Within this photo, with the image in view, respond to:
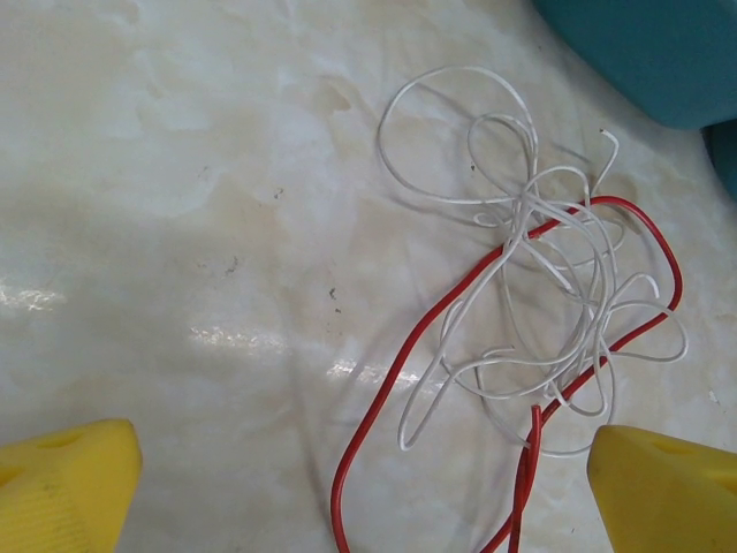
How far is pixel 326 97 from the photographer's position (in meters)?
0.15

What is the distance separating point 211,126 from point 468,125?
0.331ft

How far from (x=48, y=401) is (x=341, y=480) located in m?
0.09

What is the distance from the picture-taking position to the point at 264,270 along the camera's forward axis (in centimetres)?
14.2

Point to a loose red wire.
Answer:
[403, 358]

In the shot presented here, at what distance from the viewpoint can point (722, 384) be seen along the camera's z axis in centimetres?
25.1

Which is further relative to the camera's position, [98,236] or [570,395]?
[570,395]

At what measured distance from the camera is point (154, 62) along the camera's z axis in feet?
0.43

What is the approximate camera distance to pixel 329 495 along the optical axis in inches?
5.74

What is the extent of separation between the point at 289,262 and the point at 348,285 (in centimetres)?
2.2

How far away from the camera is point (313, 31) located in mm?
155

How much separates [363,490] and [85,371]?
9.3 centimetres

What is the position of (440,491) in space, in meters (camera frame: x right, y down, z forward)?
(0.029, 0.077, 0.164)

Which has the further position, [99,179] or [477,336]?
[477,336]

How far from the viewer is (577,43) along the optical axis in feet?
0.65

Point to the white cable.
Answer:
(507, 220)

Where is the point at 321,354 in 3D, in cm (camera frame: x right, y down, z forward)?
(-1.3, 2.4, 14.8)

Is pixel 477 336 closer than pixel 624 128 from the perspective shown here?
Yes

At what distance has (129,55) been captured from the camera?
129 mm
